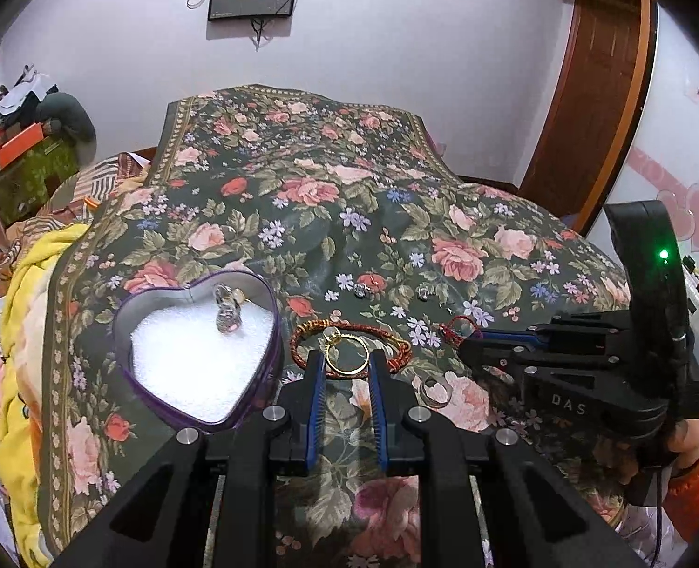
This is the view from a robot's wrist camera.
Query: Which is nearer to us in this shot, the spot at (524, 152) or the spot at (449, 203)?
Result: The spot at (449, 203)
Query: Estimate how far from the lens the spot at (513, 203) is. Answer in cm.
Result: About 30.8 centimetres
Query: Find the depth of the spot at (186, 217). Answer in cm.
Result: About 24.1 centimetres
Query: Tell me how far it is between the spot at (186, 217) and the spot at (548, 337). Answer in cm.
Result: About 32.2 centimetres
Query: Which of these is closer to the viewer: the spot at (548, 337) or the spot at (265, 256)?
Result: The spot at (548, 337)
